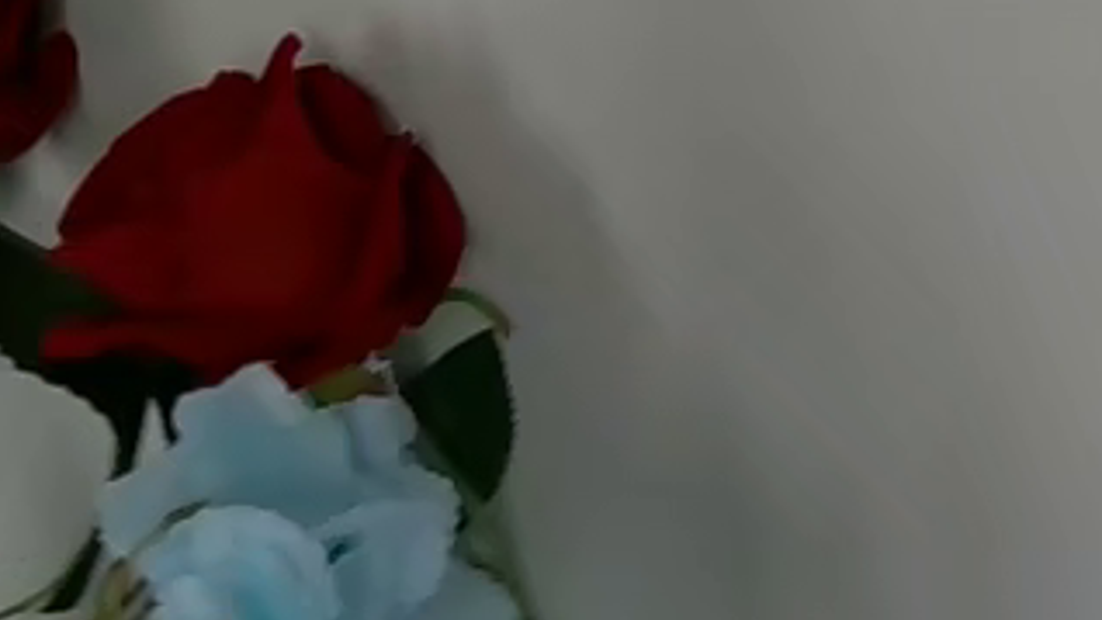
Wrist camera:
The estimated depth of the stem seen at (493, 542) from the camera is 34.4 centimetres.
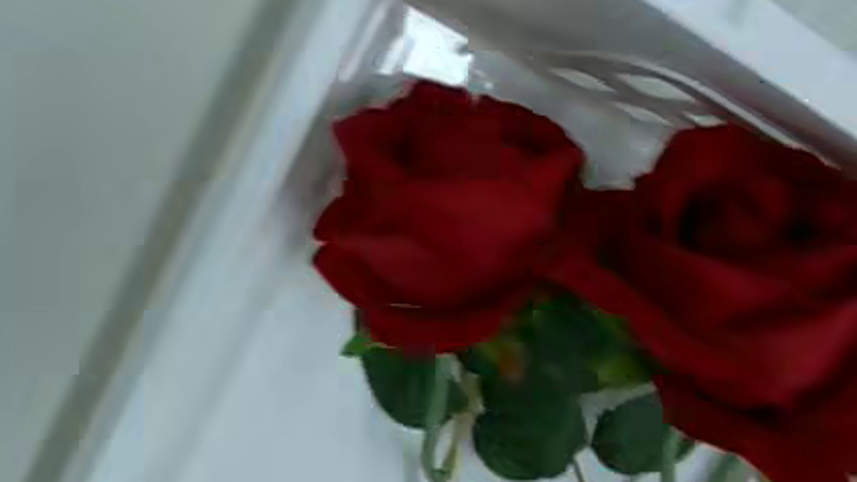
The estimated depth of the red rose seen at (436, 217) from the camera is 20.4 centimetres.
